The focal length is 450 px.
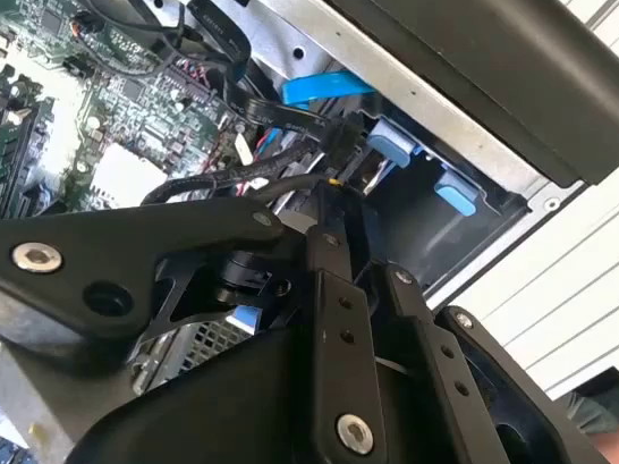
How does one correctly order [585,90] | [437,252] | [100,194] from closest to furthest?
1. [585,90]
2. [437,252]
3. [100,194]

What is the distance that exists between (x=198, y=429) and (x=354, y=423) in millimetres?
23

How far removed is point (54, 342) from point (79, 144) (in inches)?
11.98

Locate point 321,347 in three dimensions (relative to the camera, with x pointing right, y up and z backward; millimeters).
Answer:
(2, -20, -79)

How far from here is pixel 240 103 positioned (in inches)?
4.99

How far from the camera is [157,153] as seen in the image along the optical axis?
32.5 centimetres

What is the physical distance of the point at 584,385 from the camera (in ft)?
2.566

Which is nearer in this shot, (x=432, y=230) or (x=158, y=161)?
(x=432, y=230)

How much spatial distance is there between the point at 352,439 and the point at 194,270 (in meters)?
0.049

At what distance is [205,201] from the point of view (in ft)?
0.348

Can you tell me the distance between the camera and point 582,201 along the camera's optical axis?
318 millimetres

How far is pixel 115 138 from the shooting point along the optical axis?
0.323 metres

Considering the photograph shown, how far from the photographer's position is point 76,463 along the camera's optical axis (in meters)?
0.054

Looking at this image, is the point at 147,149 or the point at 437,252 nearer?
the point at 437,252

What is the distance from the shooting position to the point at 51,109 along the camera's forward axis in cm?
31.8

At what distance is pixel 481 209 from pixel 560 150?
37 millimetres

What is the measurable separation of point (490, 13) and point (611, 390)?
90.1 cm

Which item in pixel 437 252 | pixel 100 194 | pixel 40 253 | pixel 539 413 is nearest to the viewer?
pixel 40 253

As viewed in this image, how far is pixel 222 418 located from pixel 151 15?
28.0 cm

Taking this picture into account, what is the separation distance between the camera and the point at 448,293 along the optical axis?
6.95 inches

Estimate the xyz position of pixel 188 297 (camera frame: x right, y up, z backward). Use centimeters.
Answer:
(-2.8, -1.5, -10.4)

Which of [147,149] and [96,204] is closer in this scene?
[147,149]

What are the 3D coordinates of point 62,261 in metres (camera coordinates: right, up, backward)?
(-0.039, -0.005, -0.072)
